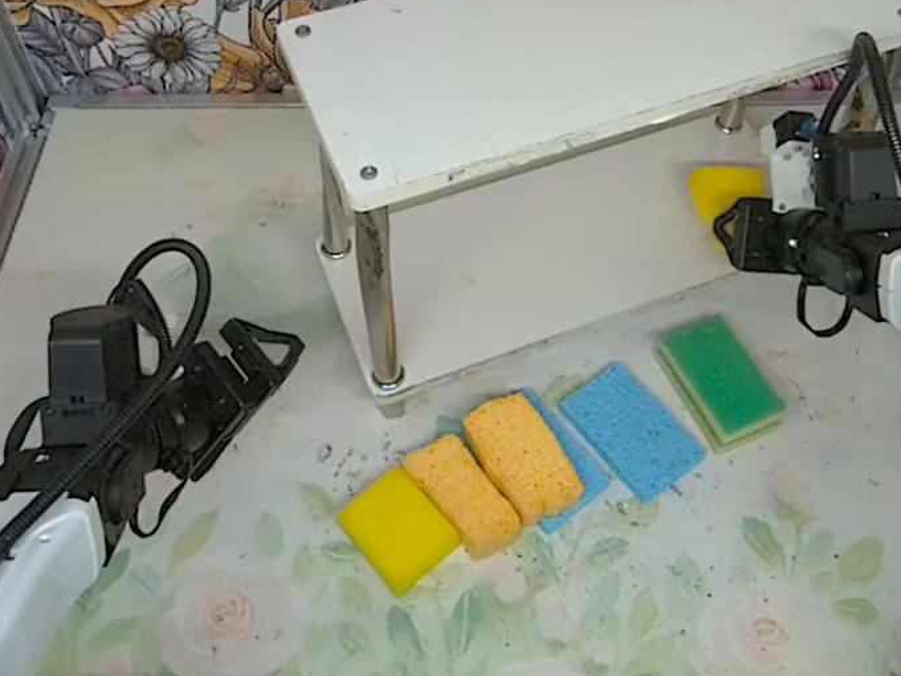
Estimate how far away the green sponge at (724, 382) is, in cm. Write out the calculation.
Edges: (690, 325), (758, 440)
Real span ≈ 12.4 cm
Span in pixels = sqrt((758 - 690)^2 + (440 - 325)^2) = 134 px
Focal length ≈ 1010 px
Depth = focal length * real span / span in pixels = 1010 * 12.4 / 134 = 93.5 cm
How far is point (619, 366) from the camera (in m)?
1.007
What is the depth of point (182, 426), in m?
0.740
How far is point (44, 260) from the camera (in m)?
1.098
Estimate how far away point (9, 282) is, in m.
1.078
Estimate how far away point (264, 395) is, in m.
0.771
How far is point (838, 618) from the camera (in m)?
0.852
